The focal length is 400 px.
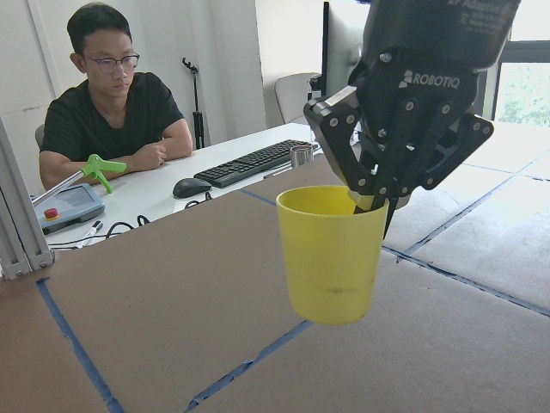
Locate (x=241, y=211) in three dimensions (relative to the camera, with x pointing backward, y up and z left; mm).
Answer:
(-748, -5, 63)

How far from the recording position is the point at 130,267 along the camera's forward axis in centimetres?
59.8

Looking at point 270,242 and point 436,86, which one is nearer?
point 436,86

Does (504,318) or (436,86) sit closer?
(436,86)

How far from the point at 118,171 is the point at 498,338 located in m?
1.11

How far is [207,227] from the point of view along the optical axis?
27.40 inches

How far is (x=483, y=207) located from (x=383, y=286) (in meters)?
0.29

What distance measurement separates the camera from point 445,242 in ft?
1.91

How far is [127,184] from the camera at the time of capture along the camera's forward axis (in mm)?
1217

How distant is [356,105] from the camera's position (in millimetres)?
241

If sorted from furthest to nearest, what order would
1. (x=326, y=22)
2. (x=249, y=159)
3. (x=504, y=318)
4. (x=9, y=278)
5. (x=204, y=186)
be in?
(x=249, y=159) → (x=204, y=186) → (x=326, y=22) → (x=9, y=278) → (x=504, y=318)

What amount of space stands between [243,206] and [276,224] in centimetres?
10.4

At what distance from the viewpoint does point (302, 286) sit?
0.953 ft

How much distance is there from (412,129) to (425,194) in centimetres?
53.4

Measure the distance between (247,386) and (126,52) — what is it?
1099 millimetres

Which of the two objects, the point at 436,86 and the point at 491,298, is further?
the point at 491,298

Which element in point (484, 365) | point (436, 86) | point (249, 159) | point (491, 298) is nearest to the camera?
point (436, 86)

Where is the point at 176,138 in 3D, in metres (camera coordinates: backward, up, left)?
(-1.415, 0.250, 0.349)

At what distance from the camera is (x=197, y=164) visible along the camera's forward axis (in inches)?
52.87

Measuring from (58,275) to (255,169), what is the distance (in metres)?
0.70

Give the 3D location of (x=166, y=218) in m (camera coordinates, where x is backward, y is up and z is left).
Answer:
(-0.751, -0.017, 0.205)

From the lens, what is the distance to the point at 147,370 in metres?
0.41

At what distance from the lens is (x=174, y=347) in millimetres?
435
